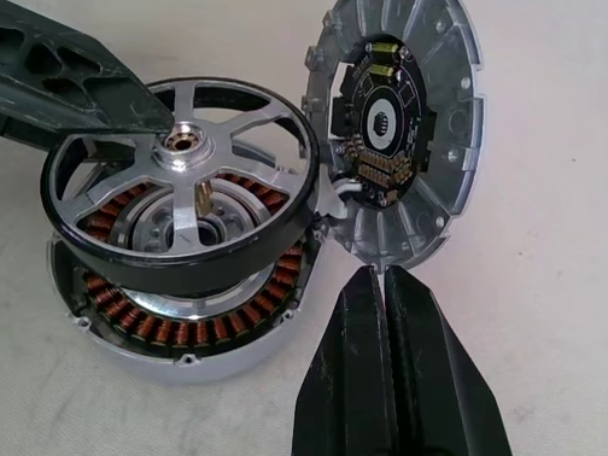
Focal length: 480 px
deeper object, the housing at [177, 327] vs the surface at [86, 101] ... The housing at [177, 327].
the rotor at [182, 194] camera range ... 14 centimetres.
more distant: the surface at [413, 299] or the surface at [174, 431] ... The surface at [174, 431].
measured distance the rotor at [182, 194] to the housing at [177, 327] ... 4 centimetres.
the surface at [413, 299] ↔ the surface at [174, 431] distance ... 11 centimetres.
